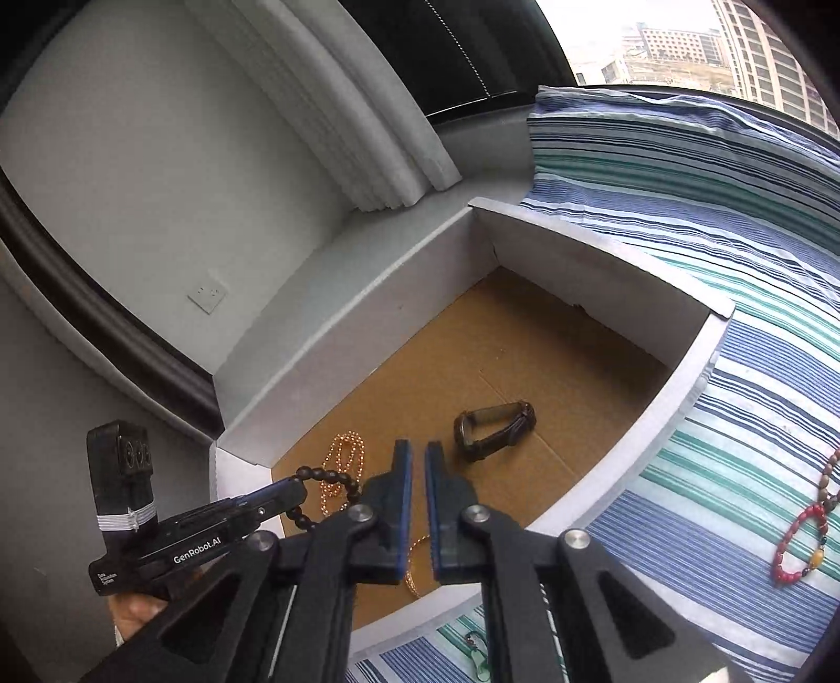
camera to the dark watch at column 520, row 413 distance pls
About 10.1 in.

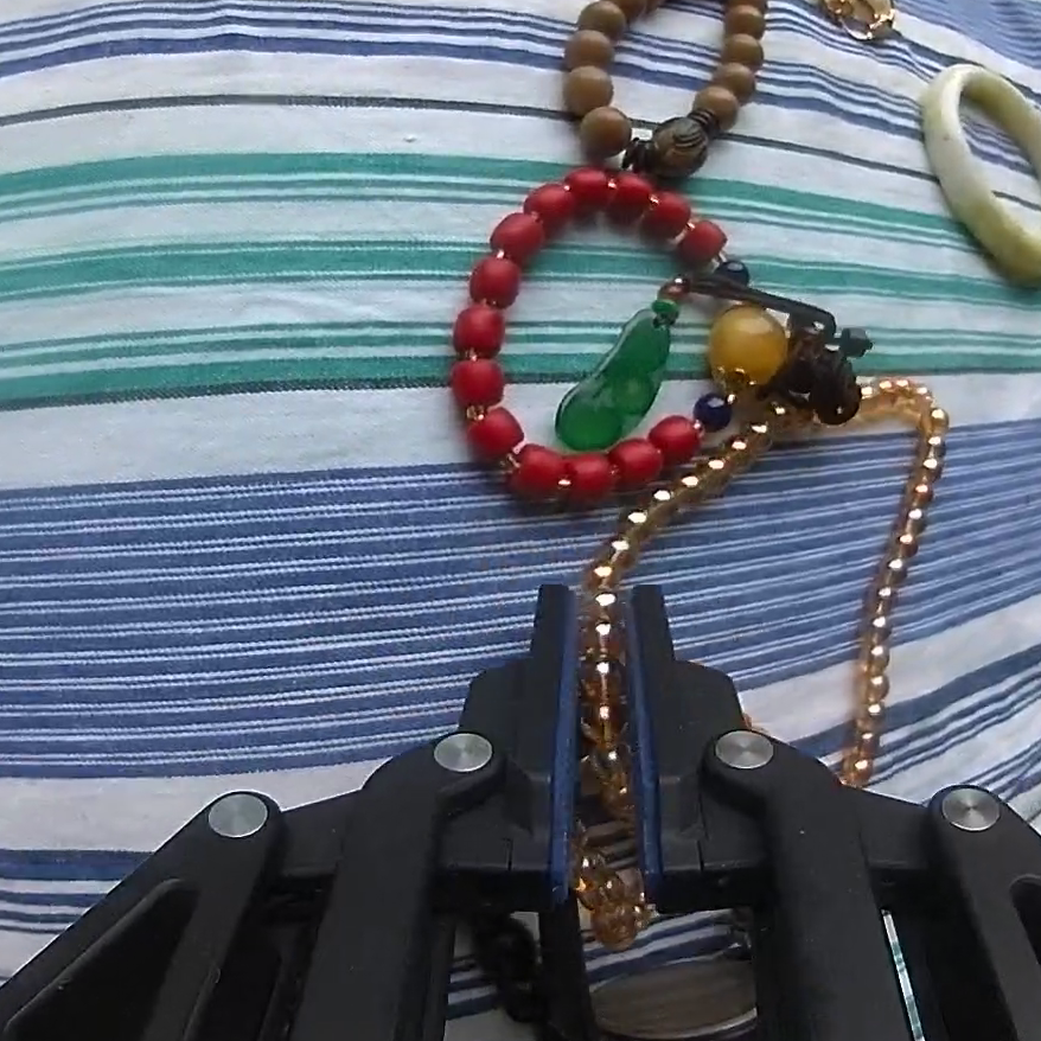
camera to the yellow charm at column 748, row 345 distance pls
About 5.7 in.

